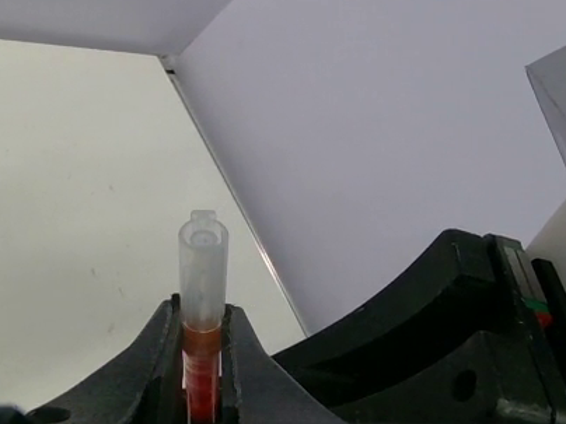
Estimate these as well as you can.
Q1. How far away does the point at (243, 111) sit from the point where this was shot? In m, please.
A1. About 0.853 metres.

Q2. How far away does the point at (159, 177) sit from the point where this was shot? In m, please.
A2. About 0.710 metres.

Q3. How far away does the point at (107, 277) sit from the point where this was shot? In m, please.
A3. About 0.569 metres.

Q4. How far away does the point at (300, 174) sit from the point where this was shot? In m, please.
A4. About 0.821 metres.

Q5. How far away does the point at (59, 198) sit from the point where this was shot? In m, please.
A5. About 0.570 metres.

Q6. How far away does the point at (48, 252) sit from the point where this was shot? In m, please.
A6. About 0.528 metres.

